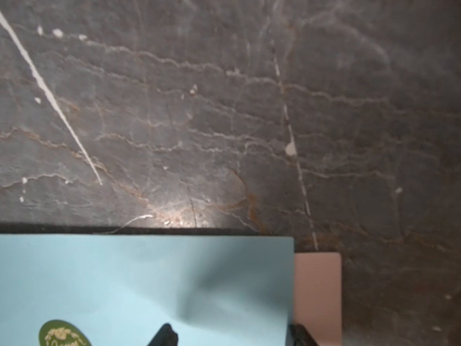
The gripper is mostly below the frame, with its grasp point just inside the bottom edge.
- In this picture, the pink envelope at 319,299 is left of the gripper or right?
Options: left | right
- right
